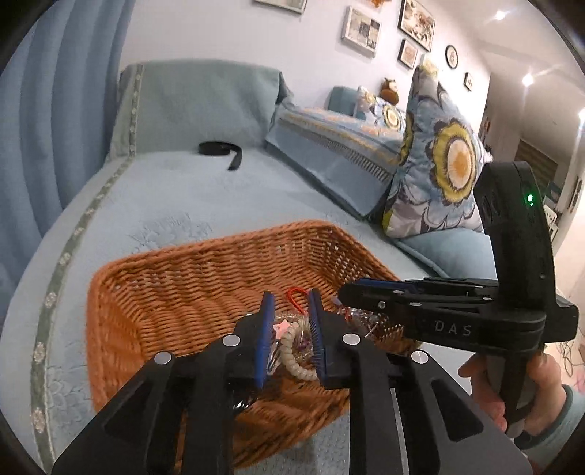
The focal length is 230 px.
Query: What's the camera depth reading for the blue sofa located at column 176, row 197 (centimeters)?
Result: Around 42.9 cm
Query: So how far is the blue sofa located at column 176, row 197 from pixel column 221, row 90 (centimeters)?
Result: Around 69.9 cm
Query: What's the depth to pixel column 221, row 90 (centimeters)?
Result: Around 80.5 cm
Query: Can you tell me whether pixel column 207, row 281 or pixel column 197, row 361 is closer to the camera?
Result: Pixel column 197, row 361
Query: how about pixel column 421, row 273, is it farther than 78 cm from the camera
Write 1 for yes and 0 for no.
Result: 0
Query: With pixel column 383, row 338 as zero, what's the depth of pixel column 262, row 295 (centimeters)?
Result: Around 4.0 cm
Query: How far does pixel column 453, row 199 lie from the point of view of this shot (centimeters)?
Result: Around 38.2 cm
